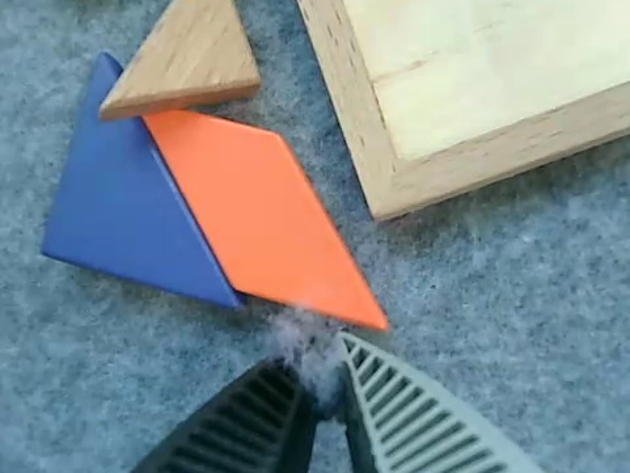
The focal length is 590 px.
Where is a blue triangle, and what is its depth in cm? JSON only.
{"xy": [121, 222], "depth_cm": 12.9}
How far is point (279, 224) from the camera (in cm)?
12.6
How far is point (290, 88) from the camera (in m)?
0.138
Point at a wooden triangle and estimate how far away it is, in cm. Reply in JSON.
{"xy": [197, 59], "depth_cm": 12.6}
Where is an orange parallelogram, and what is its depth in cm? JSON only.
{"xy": [278, 245], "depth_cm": 12.6}
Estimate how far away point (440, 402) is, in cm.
9.5
